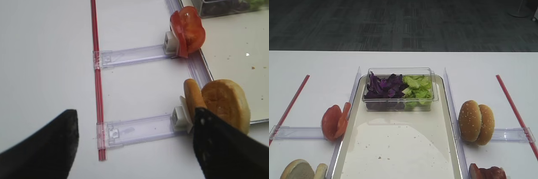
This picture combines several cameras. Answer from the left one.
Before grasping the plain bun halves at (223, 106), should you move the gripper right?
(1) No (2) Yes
(2) Yes

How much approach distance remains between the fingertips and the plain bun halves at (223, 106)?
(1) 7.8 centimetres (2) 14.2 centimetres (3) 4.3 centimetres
(2) 14.2 centimetres

